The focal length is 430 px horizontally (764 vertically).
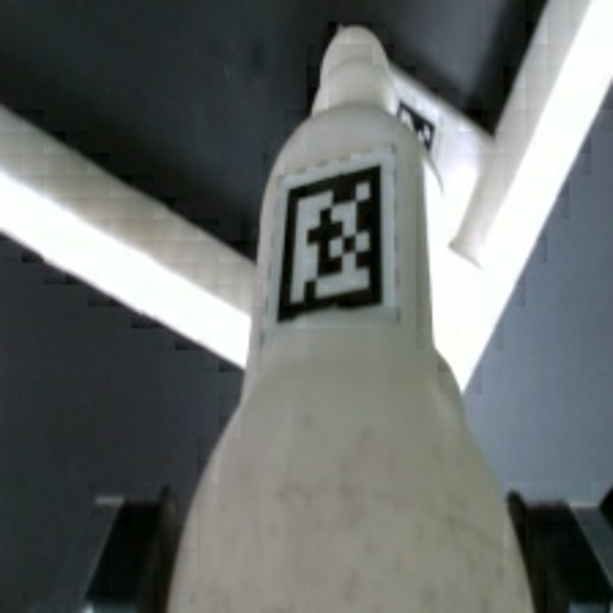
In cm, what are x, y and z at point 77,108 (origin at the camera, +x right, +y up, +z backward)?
(-12.0, 5.6, -22.4)

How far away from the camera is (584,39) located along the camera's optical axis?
17.8 centimetres

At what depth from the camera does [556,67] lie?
0.187 metres

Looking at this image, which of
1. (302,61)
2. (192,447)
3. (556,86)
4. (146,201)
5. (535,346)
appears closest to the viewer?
(556,86)

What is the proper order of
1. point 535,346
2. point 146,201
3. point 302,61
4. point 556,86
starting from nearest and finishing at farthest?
point 556,86 < point 302,61 < point 146,201 < point 535,346

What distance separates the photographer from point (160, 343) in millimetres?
273

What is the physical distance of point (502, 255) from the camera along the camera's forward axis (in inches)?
8.22

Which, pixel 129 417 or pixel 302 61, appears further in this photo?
pixel 129 417

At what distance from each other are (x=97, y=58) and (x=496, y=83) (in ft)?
0.652

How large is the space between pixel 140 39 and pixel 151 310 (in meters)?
0.076

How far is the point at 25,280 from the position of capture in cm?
25.8

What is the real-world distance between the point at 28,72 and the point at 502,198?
23.6 cm

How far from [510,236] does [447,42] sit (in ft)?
0.199

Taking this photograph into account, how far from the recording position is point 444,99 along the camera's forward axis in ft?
0.719

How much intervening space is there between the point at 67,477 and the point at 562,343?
33.8 centimetres

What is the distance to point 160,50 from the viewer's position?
0.702ft

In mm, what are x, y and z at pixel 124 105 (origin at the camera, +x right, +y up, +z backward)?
(-96, 57, -223)

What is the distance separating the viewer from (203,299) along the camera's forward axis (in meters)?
0.225

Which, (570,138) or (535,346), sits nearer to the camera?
(570,138)

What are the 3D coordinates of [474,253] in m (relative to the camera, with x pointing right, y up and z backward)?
(0.081, 0.014, -0.214)

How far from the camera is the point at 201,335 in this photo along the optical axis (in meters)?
0.233

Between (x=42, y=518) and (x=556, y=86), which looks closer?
(x=556, y=86)

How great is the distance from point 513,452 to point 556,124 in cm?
15.1
